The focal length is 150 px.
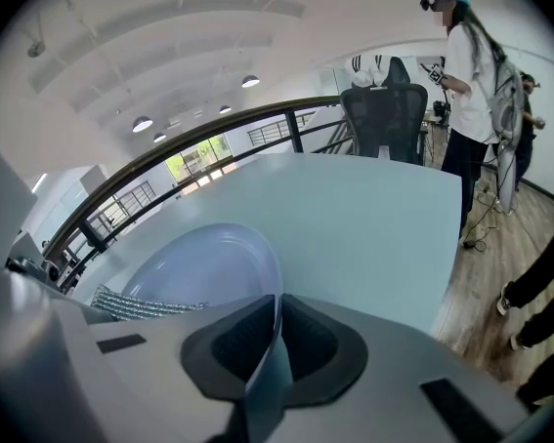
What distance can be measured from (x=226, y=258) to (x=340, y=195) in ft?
0.746

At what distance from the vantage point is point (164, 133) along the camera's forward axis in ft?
14.675

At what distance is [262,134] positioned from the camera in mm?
5707

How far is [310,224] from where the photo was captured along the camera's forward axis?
227 millimetres

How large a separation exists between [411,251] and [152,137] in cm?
718.1

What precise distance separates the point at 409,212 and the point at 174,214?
25.70 inches

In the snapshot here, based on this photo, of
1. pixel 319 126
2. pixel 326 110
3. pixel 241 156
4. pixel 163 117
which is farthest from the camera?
pixel 163 117

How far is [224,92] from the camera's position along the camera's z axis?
4.654m

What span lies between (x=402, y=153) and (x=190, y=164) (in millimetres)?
7115

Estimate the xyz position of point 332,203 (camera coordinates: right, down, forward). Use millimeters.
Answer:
(100, -33, 255)

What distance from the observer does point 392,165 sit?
303 millimetres

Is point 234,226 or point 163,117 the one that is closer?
point 234,226

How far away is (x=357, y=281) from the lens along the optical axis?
136mm

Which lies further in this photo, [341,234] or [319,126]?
[319,126]

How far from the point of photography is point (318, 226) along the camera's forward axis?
0.718 feet

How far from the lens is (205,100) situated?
179.57 inches

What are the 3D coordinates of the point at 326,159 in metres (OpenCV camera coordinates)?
(0.161, -0.203, 0.448)
